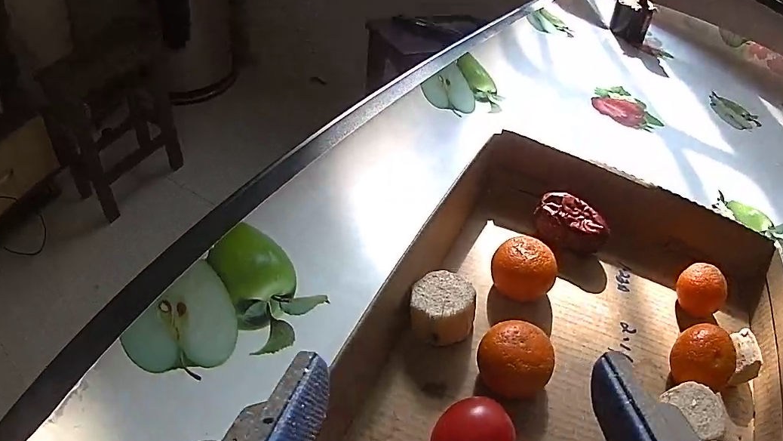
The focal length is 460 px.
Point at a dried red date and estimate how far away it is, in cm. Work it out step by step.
Location: (566, 222)
Edges: (537, 207), (605, 241)
Apparent span = √((605 - 537)² + (241 - 207)²) = 76 px
Physical span ≈ 4.3 cm
Distance = focal length × physical span / apparent span = 460 × 4.3 / 76 = 26.0 cm
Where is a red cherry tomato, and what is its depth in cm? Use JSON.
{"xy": [473, 437], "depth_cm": 15.6}
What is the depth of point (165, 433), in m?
0.148
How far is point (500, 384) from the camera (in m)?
0.186
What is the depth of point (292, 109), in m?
1.678
